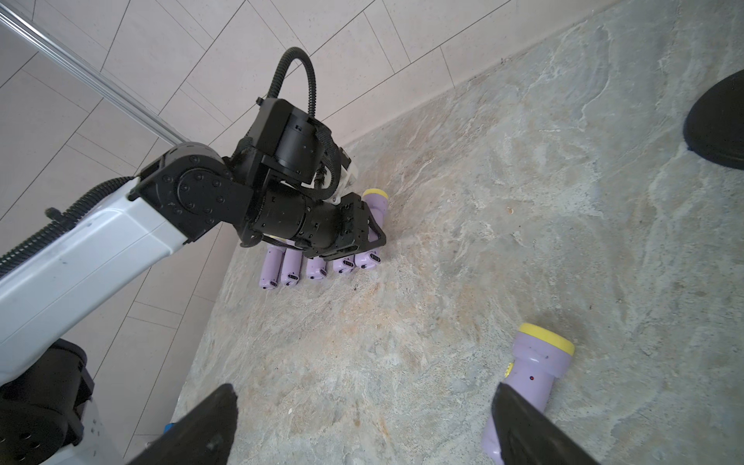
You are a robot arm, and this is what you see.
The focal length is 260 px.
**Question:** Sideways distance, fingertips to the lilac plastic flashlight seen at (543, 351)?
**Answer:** 0.166 m to the right

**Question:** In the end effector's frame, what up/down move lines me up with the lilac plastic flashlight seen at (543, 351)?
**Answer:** 0.097 m down

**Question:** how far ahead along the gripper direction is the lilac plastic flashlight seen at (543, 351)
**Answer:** 0.111 m

